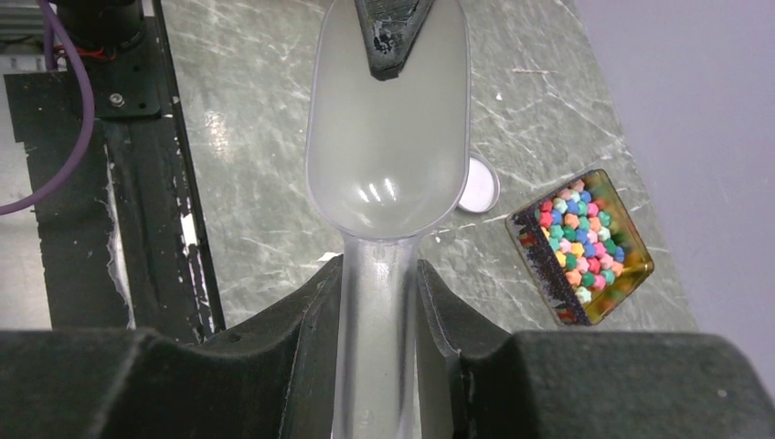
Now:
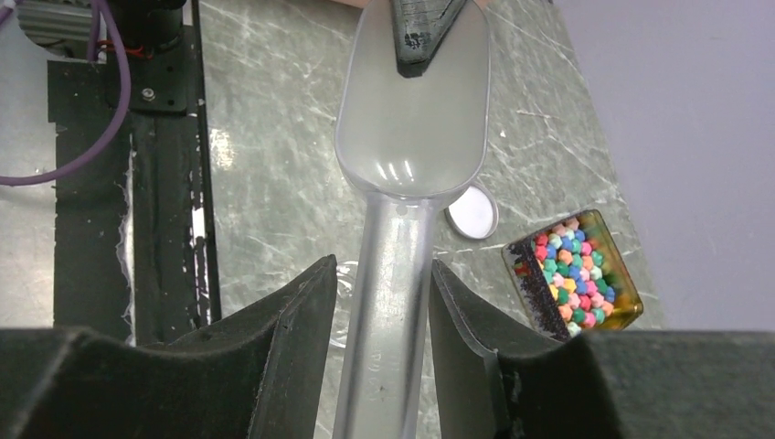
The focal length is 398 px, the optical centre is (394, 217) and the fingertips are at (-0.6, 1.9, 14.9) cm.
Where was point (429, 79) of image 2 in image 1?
[405, 81]
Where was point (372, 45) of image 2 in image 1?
[338, 49]
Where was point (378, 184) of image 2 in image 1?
[353, 226]
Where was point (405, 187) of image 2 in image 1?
[380, 228]
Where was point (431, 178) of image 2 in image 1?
[410, 210]
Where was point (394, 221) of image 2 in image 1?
[373, 264]
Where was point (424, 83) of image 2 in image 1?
[400, 87]
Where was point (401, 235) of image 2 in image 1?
[381, 277]
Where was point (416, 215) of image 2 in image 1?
[394, 256]
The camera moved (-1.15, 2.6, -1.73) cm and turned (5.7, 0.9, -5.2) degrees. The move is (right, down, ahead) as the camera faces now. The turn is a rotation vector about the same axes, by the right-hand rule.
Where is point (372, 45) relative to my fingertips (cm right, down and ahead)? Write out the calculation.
In image 1: (338, 49)
Lens distortion: small
With the camera's turn undone = (338, 49) rotated by (-5.7, -0.9, 5.2) degrees = (347, 89)
Shift in y = 89 - 45 = 44 px
Pixels from centre = 89 - 217 = -128 px
Depth = (focal length × move down - pixels from centre × move ahead) / shift = (398 × 2.6 - (-128) × (-1.73)) / 44 = (1034.8 - 221.44) / 44 = 813.36 / 44 = 18.5 cm
Right of the camera = (x - centre x) × depth / focal length = (372 - 394) × 18.5 / 398 = -1.0 cm
Down from the camera = (y - centre y) × depth / focal length = (45 - 217) × 18.5 / 398 = -8.0 cm
Offset = (right, down, depth) - fingertips = (-1.0, -8.0, 18.5) - (-0.6, 1.9, 14.9) = (-0.4, -9.9, 3.6) cm
Is that point where the fingertips would close? no
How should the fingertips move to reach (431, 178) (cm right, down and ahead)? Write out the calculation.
In image 1: (410, 210)
Lens distortion: small
With the camera's turn undone = (410, 210) rotated by (-5.7, -0.9, 5.2) degrees = (403, 251)
Shift in y = 251 - 178 = 73 px
Pixels from centre = 251 - 217 = 34 px
Depth = (focal length × move down - pixels from centre × move ahead) / shift = (398 × 2.6 - 34 × (-1.73)) / 73 = (1034.8 - (-58.82)) / 73 = 1093.62 / 73 = 15.0 cm
Right of the camera = (x - centre x) × depth / focal length = (431 - 394) × 15.0 / 398 = 1.4 cm
Down from the camera = (y - centre y) × depth / focal length = (178 - 217) × 15.0 / 398 = -1.5 cm
Offset = (right, down, depth) - fingertips = (1.4, -1.5, 15.0) - (-0.6, 1.9, 14.9) = (2.0, -3.4, 0.1) cm
Is that point where the fingertips would close? no
